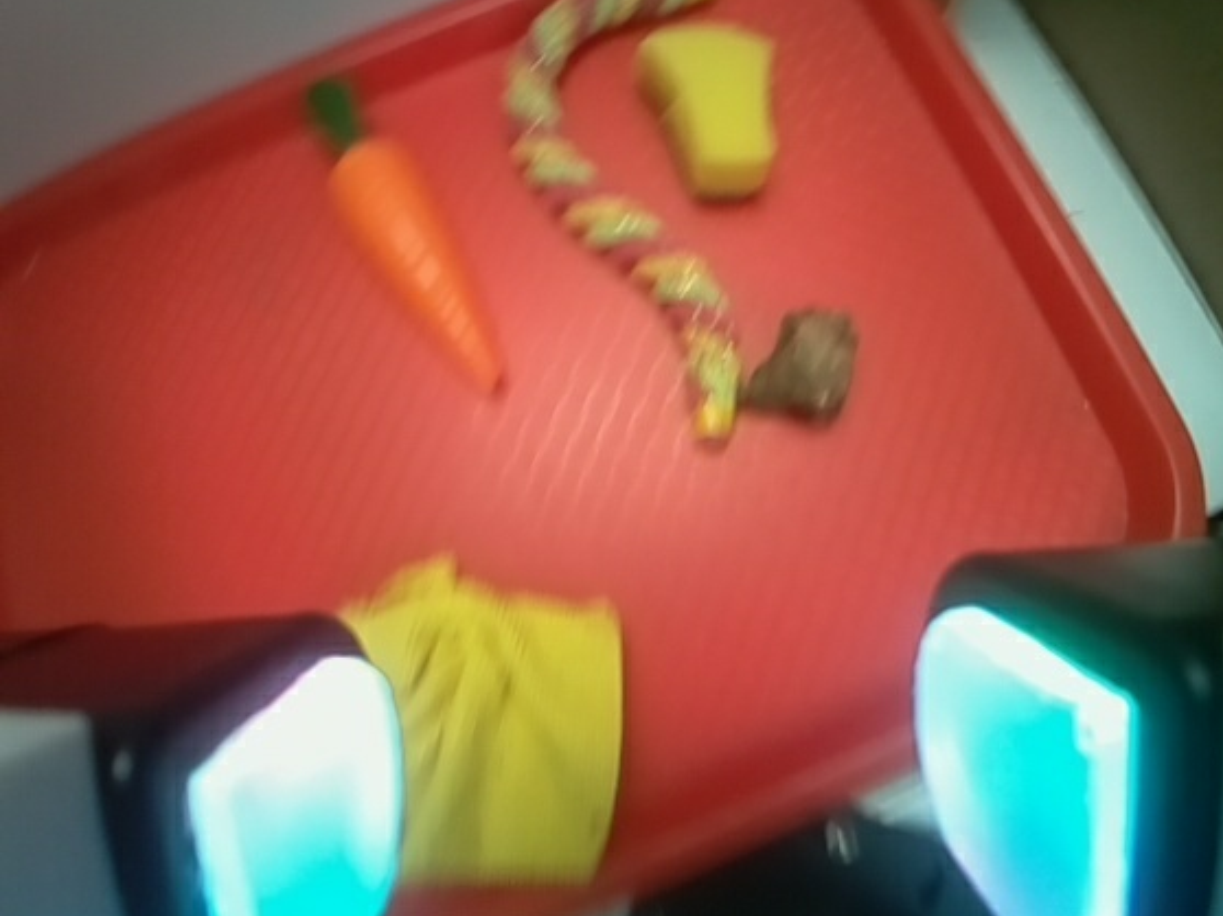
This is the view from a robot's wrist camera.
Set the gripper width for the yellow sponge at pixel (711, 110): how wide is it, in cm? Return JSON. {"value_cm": 3.9}
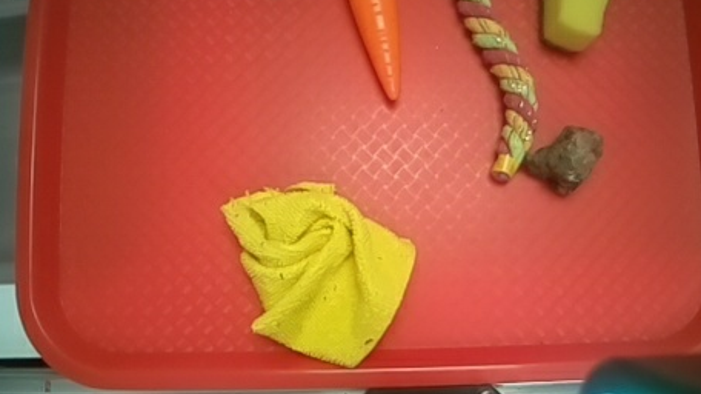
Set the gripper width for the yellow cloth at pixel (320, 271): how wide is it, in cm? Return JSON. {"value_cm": 10.2}
